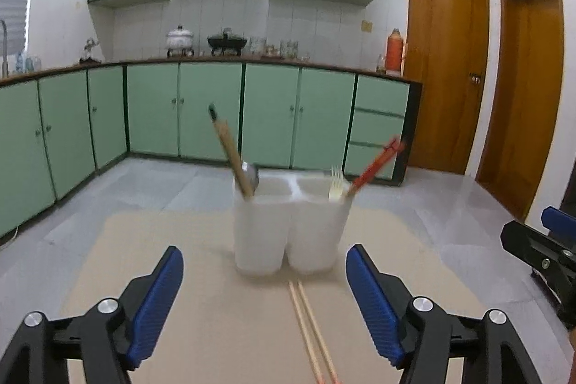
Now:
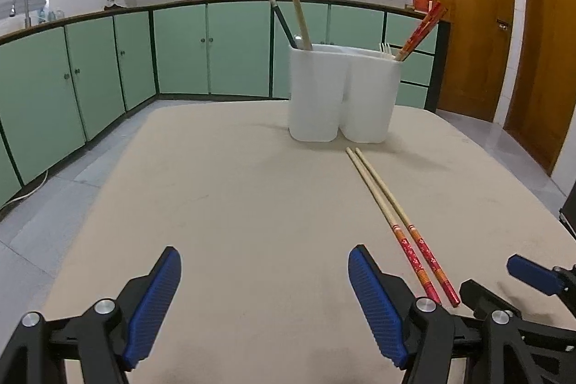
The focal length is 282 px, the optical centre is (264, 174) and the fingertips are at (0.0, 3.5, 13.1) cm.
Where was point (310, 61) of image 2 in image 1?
[255, 213]
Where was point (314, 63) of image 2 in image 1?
[259, 214]
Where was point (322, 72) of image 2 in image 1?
[266, 223]
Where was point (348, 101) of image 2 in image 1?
[293, 239]
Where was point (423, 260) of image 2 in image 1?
out of view
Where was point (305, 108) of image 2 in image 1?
[250, 248]
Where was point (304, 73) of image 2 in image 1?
[249, 222]
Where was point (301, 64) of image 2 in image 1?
[246, 214]
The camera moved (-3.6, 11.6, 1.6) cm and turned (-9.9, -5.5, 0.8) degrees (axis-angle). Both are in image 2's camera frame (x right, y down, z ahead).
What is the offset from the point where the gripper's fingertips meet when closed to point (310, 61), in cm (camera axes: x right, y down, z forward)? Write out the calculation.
Same point in image 1: (255, 213)
Lens distortion: too large to triangulate
Depth ≈ 30.5 cm
Right of the camera ≈ 5.4 cm
Down from the camera ≈ -13.1 cm
Offset = (right, down, depth) − fingertips = (5.4, -13.1, 30.5) − (0.0, 3.5, 13.1) = (5.4, -16.6, 17.4) cm
Between the fingers? no
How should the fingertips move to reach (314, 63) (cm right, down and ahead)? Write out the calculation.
Same point in image 1: (259, 214)
Lens distortion: too large to triangulate
Depth ≈ 30.6 cm
Right of the camera ≈ 5.9 cm
Down from the camera ≈ -13.0 cm
Offset = (right, down, depth) − fingertips = (5.9, -13.0, 30.6) − (0.0, 3.5, 13.1) = (5.9, -16.5, 17.5) cm
Between the fingers? no
